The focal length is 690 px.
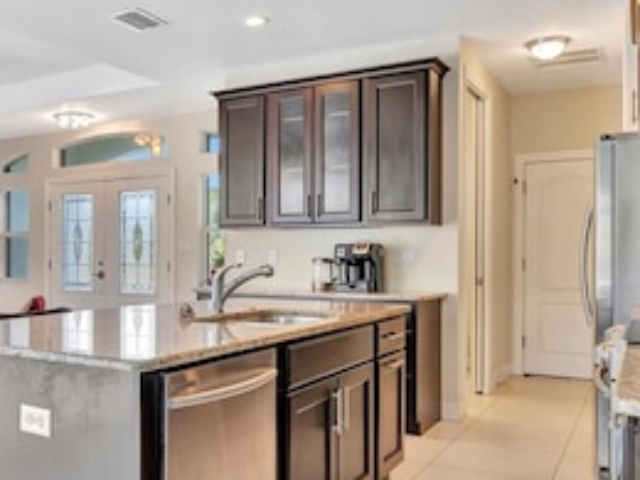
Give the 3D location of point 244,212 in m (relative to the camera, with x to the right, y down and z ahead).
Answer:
(-0.63, -0.21, 5.47)

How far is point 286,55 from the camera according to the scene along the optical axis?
5.32 metres

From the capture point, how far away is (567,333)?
676cm

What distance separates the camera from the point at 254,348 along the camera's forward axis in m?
2.26

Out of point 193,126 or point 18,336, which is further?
point 193,126

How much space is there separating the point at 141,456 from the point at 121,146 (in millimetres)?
6522

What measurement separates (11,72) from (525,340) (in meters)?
5.46

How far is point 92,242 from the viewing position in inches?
303

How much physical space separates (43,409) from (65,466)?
173mm

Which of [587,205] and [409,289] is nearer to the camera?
[409,289]

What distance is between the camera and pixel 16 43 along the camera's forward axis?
5.30m

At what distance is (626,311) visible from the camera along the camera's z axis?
373cm

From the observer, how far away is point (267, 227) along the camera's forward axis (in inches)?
215

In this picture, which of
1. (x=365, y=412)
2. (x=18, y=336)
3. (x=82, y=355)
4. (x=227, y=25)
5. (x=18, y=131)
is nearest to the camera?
(x=82, y=355)

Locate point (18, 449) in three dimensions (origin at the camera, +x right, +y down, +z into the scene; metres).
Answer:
(-0.91, 0.63, 1.94)

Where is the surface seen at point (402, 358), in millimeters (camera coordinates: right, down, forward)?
(386, 608, 3713)

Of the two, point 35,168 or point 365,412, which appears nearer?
point 365,412

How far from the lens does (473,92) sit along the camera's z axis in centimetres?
556

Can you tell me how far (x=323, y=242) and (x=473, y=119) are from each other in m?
1.46

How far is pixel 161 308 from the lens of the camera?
3.15m

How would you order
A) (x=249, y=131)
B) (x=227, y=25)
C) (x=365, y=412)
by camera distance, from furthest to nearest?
(x=249, y=131) > (x=227, y=25) > (x=365, y=412)

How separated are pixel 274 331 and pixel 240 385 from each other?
36 centimetres

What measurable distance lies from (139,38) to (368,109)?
1.70m
